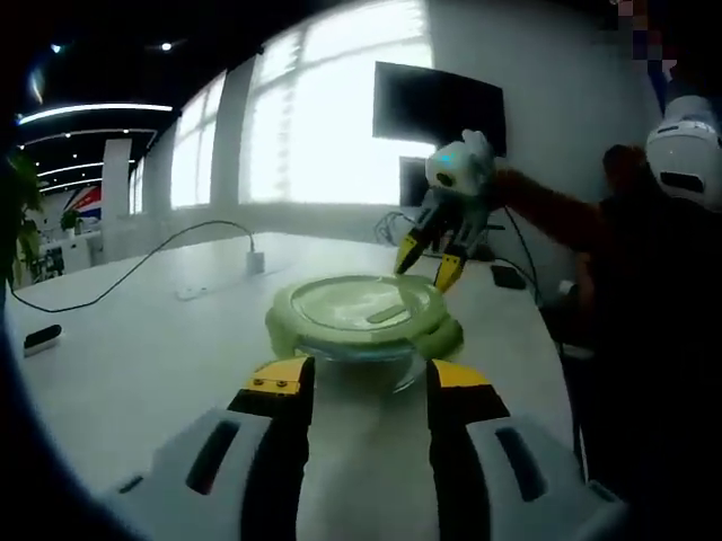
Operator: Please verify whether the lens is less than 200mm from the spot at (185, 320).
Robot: no
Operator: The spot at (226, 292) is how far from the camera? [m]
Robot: 0.393m
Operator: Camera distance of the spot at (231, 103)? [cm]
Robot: 202.1cm
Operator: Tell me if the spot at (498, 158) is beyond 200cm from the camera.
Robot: no
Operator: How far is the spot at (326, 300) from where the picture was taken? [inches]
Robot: 9.4in
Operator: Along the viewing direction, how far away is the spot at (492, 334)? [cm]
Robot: 29.7cm
